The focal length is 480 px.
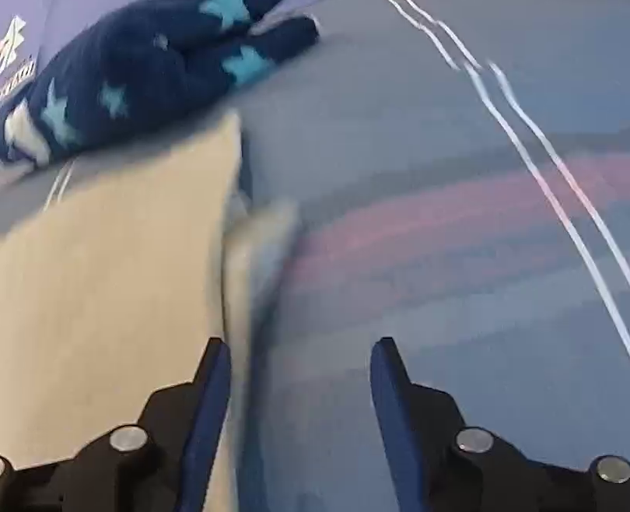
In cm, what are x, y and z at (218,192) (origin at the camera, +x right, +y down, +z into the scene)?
(-4.8, -3.1, 23.3)

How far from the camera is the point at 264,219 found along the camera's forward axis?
0.219 metres

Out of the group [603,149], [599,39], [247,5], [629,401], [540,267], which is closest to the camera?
[629,401]

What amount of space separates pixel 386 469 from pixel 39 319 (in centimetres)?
20.6

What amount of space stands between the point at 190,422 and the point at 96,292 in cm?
17.1

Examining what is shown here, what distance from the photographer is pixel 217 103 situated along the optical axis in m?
0.316

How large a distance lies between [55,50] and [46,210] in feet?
1.726

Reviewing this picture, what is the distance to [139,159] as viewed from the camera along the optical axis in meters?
0.308

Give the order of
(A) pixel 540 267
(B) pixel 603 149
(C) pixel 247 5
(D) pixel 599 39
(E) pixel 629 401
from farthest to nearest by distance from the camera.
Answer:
1. (C) pixel 247 5
2. (D) pixel 599 39
3. (B) pixel 603 149
4. (A) pixel 540 267
5. (E) pixel 629 401

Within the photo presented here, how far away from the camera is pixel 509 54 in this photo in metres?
0.247

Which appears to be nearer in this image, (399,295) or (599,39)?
(399,295)

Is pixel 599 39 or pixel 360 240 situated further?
pixel 599 39

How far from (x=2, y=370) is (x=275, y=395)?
0.176 metres

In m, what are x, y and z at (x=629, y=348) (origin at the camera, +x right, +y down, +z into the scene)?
(0.111, 0.034, 0.140)

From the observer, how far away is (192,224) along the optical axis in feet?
0.744

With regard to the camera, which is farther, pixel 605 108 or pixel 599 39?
pixel 599 39

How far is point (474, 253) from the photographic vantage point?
18.0cm

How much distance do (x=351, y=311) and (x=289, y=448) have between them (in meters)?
0.057

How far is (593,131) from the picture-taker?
20.1 cm

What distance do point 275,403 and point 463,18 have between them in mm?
286

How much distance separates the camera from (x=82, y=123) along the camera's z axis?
33.0 centimetres

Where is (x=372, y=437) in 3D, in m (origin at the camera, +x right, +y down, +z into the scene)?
(0.019, 0.061, 0.152)

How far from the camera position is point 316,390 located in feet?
0.553
